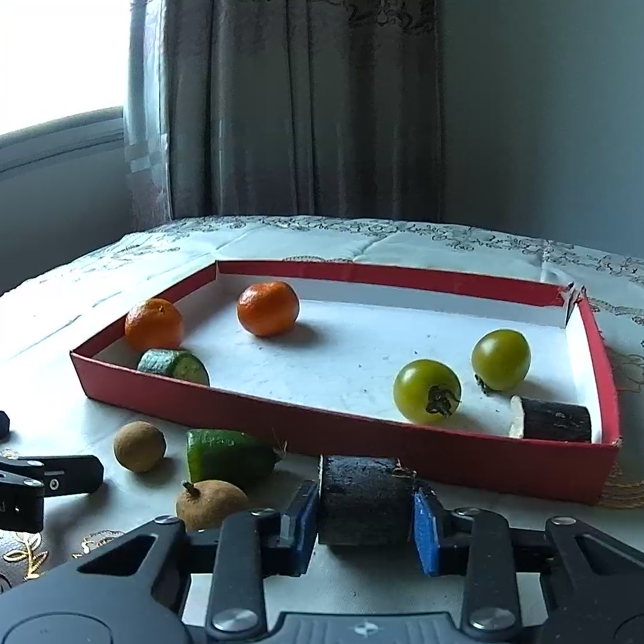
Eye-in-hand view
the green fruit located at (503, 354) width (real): 3.5 cm
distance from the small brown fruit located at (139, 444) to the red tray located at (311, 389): 10.6 cm
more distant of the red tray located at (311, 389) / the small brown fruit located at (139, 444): the red tray
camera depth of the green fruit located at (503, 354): 23.8 cm
